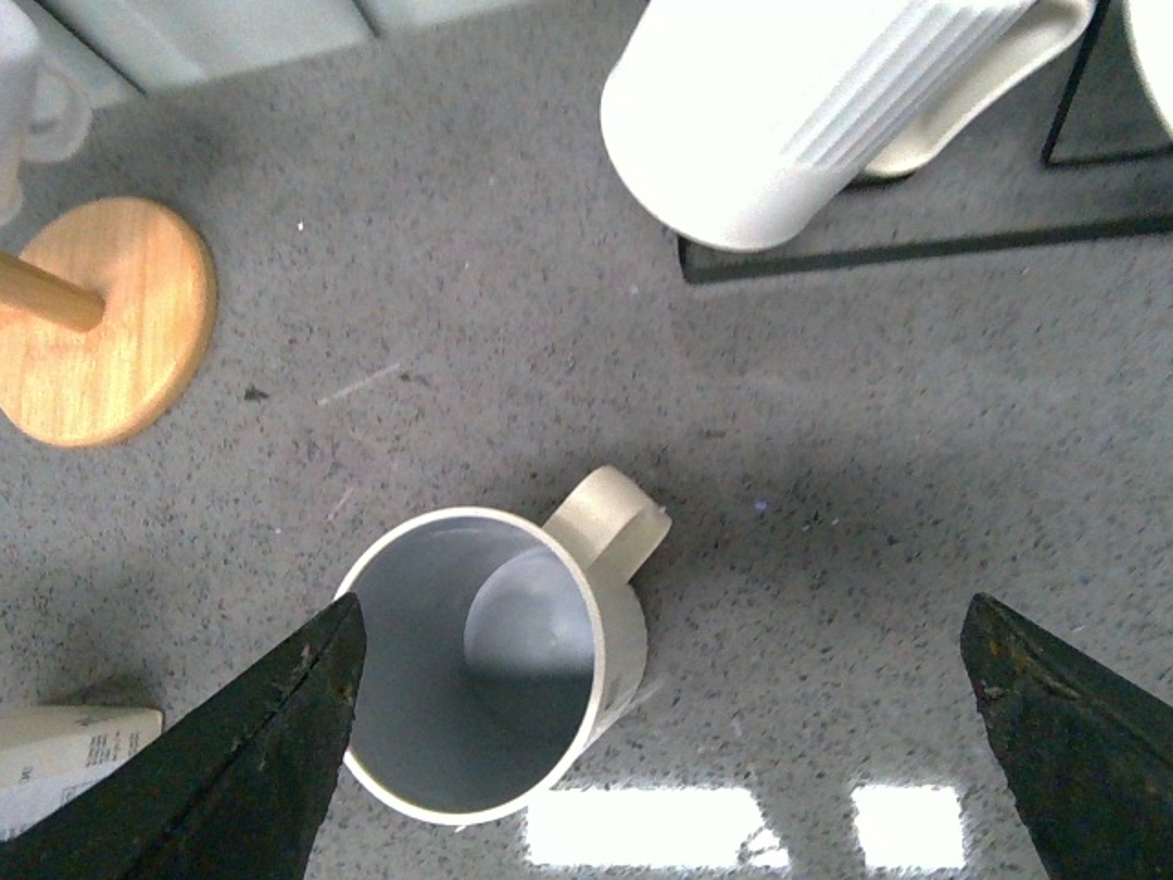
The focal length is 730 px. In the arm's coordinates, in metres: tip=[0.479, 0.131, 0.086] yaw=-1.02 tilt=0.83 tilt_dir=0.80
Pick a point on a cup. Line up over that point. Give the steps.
Cup: pixel (486, 670)
Spot straight below the gripper: (735, 638)
Offset right in the picture ≈ -0.097 m
Offset up in the picture ≈ -0.012 m
Picture right, in the arm's axes = (cos(yaw), sin(yaw)) = (cos(-1.02), sin(-1.02)) = (0.523, -0.852)
Picture up, in the arm's axes = (-sin(yaw), cos(yaw)) = (0.852, 0.523)
Move = offset right · picture right + offset up · picture up = -0.097 · (0.523, -0.852) + (-0.012) · (0.852, 0.523) = (-0.061, 0.076) m
Goal = tip + move = (0.479, 0.131) + (-0.061, 0.076) = (0.418, 0.207) m
Distance to move = √((-0.061)² + 0.076²) = 0.097 m
Lined up to begin with (within 0.02 m)? 0.097 ≥ 0.02, so no
